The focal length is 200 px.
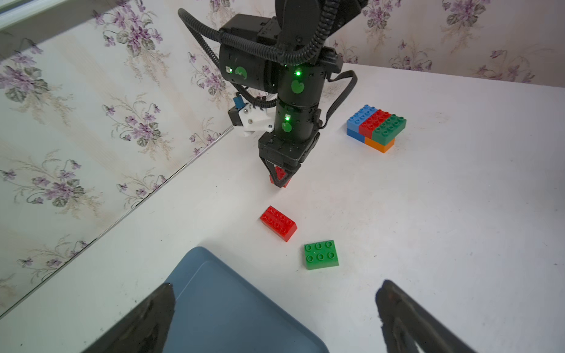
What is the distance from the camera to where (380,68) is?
61.5 centimetres

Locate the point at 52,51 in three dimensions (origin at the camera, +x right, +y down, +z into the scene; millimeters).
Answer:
(-433, -221, 374)

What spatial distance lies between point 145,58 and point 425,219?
2.137 feet

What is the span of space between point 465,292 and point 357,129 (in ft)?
0.992

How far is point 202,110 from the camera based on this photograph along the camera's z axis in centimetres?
60.8

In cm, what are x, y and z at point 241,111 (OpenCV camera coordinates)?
(-6.2, -9.1, 30.3)

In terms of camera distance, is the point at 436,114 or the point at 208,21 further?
the point at 208,21

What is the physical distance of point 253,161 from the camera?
0.519 meters

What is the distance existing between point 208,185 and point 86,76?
0.325 meters

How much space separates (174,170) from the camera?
60.6 cm

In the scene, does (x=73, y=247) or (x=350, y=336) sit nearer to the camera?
(x=350, y=336)

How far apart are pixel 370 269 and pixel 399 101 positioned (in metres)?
0.393

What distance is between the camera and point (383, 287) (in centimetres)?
9.4

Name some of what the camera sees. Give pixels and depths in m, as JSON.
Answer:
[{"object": "joined block", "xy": [374, 123], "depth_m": 0.425}, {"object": "blue-grey tray", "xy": [228, 311], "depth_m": 0.317}, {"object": "loose red oblong brick", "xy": [278, 223], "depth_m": 0.366}, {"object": "green brick", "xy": [321, 254], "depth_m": 0.314}]

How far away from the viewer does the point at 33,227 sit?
1.445 ft

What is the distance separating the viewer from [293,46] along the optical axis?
194 millimetres

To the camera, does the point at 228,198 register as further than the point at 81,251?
No

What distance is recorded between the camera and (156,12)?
45.7cm
